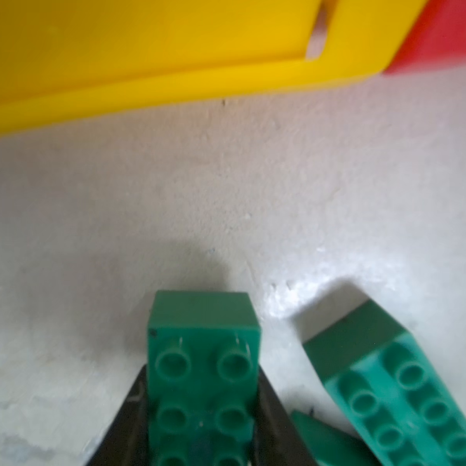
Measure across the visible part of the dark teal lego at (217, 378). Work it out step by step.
Real size: about 3.1 cm
Edges: (147, 378), (257, 379)
Size in pixels = sqrt((257 - 147)^2 + (379 - 378)^2) = 110 px
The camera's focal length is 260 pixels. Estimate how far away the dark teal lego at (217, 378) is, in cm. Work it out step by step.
Distance = focal length * real size / size in pixels = 260 * 3.1 / 110 = 7.3 cm
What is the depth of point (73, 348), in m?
0.107
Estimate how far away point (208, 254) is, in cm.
9.6
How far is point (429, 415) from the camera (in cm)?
8.5
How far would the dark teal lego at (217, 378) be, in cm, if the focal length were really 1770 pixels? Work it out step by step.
Distance = focal length * real size / size in pixels = 1770 * 3.1 / 110 = 49.9 cm
